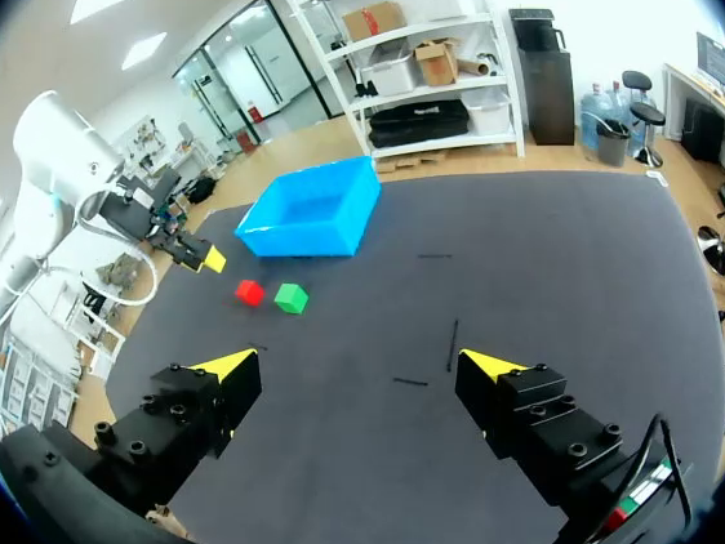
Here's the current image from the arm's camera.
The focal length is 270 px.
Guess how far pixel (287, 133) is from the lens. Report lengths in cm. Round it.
367 cm
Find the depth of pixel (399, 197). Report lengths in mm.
451 mm
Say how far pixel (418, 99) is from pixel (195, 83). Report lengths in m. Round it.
3.75 m
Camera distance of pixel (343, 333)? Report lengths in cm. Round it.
33 cm
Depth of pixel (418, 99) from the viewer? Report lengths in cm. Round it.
175 cm
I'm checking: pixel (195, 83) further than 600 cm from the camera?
Nope
